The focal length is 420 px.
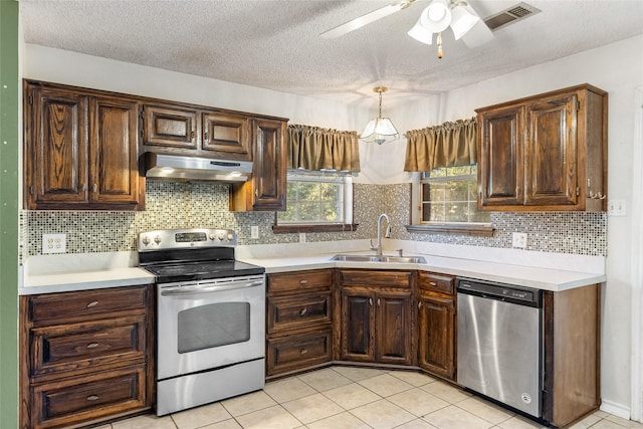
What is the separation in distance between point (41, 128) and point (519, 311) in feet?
10.7

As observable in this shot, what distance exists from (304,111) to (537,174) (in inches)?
87.2

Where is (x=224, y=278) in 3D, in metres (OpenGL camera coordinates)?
(-0.69, -0.46, -2.95)

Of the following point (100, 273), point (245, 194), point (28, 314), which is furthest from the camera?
point (245, 194)

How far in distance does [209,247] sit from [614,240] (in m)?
2.99

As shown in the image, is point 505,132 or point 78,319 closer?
point 78,319

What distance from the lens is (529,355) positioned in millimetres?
2596

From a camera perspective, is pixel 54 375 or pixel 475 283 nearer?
pixel 54 375

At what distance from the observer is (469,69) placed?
10.9 feet

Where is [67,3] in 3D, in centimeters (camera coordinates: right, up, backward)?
(-140, 117, -230)

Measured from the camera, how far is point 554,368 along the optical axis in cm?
252

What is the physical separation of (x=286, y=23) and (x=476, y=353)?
2527mm

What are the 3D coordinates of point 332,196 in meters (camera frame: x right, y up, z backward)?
(0.11, 0.19, -4.40)

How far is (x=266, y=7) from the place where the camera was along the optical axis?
2.34 metres

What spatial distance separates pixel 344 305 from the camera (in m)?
3.50

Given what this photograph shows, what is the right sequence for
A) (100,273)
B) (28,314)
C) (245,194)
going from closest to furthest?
(28,314)
(100,273)
(245,194)

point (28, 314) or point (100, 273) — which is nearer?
point (28, 314)

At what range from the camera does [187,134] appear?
124 inches

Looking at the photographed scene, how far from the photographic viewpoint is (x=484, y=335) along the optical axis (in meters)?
2.85

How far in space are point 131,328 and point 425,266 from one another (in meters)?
2.16

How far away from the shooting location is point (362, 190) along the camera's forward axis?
4457mm

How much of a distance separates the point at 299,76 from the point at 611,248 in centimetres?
266

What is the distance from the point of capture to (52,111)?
2.68 metres
